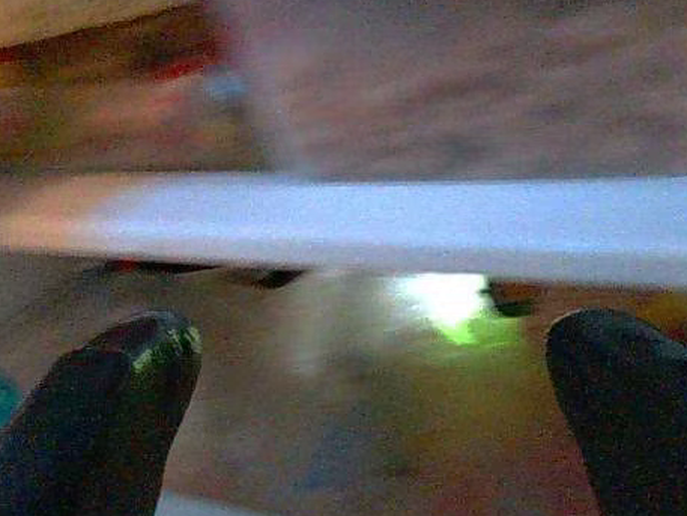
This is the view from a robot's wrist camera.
the spot at (152, 346) depth (from camera) (cm): 8.3
deeper of the spot at (86, 227) and the spot at (492, 68): spot at (86, 227)
the spot at (498, 39) distance from viewpoint (cm): 10.6
depth order the spot at (137, 348) vs the spot at (263, 214) - farther: spot at (263, 214)
